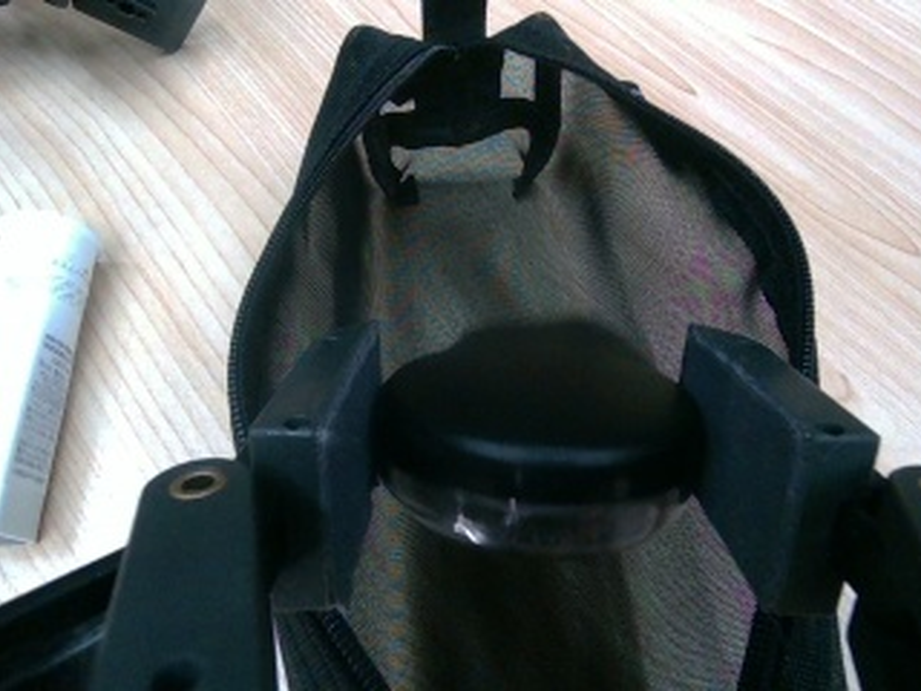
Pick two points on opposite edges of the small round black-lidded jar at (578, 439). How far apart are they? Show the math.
True size ≈ 4.5 cm
Endpoints: (384, 439), (689, 439)
Apparent size = 689 - 384 = 305 px
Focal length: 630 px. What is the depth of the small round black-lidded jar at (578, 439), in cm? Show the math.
Distance from the camera = focal length * true size / apparent size = 630 * 4.5 / 305 = 9.3 cm
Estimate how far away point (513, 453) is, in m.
0.086
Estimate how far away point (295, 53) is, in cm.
24.8
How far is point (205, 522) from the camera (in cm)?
6.1
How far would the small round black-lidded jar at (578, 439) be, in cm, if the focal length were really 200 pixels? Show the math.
Distance from the camera = focal length * true size / apparent size = 200 * 4.5 / 305 = 3.0 cm
